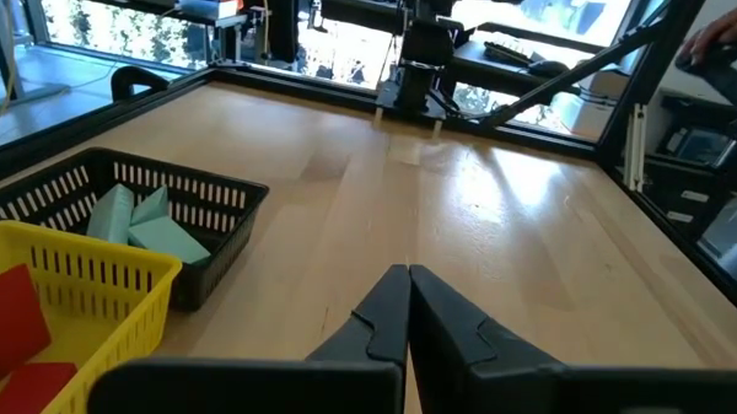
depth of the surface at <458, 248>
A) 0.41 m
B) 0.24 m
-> A
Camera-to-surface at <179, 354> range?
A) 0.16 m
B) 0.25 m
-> B
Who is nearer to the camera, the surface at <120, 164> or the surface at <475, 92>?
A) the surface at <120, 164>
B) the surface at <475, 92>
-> A
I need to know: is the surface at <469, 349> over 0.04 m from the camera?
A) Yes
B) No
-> A
